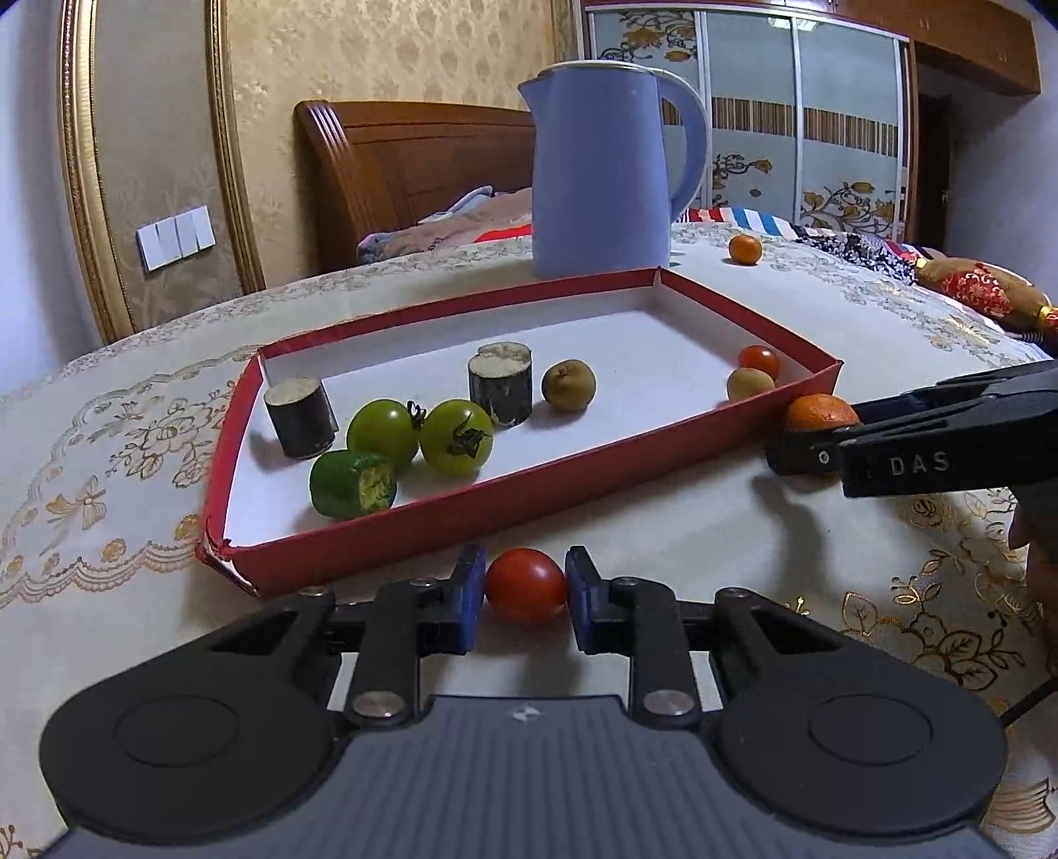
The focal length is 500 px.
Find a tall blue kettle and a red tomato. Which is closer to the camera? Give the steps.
Tall blue kettle: pixel (604, 204), depth ≈ 43.2 cm
Red tomato: pixel (523, 579), depth ≈ 13.8 cm
Depths: 13.8 < 43.2
Closer to the camera: red tomato
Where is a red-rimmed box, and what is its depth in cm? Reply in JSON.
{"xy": [659, 338], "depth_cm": 34.0}
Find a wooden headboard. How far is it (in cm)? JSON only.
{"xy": [391, 165], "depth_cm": 121.2}
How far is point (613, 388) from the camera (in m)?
0.286
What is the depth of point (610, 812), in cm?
4.1
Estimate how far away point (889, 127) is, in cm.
215.8
